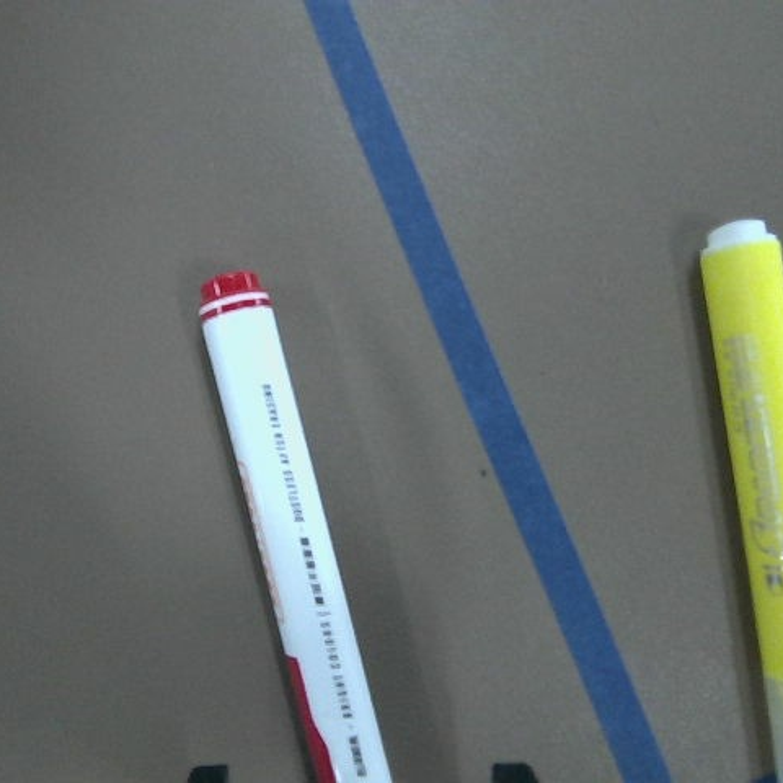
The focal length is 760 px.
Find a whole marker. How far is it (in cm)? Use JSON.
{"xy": [335, 710], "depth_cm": 14.9}
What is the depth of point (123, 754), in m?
0.156
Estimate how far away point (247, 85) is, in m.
0.167
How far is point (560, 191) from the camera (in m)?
0.167
